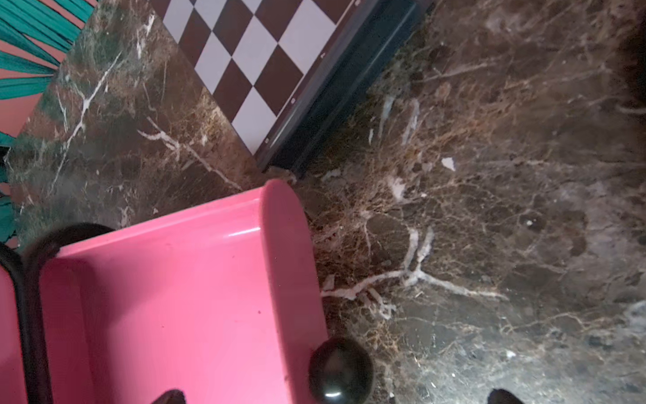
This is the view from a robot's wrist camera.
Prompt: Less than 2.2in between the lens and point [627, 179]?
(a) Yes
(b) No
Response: b

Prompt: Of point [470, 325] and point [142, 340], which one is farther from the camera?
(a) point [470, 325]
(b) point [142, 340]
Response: b

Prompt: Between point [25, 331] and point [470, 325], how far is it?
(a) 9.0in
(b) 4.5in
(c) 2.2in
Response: a

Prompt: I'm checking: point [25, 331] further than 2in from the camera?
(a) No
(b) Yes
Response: b

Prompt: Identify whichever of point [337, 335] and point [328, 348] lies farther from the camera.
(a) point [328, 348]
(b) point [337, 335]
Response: b

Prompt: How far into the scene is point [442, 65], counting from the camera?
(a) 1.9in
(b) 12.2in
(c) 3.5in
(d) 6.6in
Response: d

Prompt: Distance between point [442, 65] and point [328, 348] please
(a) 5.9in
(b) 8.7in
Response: a

